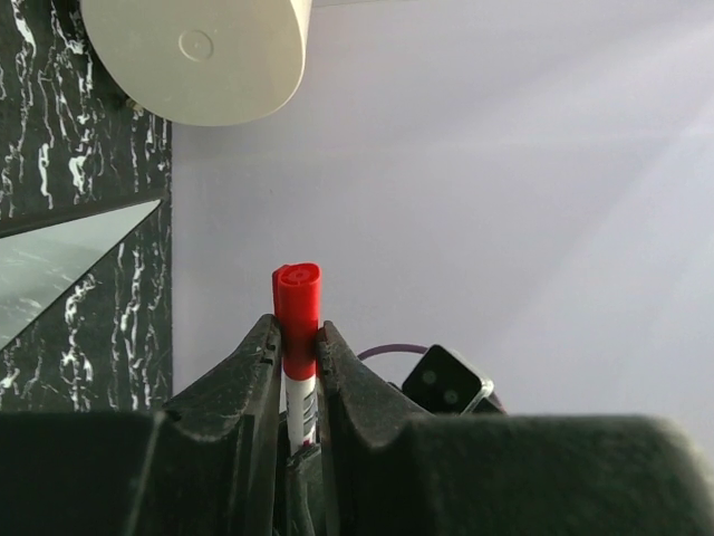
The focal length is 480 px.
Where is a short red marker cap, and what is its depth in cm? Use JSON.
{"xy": [295, 276], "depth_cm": 13.1}
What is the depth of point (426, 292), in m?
0.717
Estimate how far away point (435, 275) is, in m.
0.716
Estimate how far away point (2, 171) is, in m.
0.420
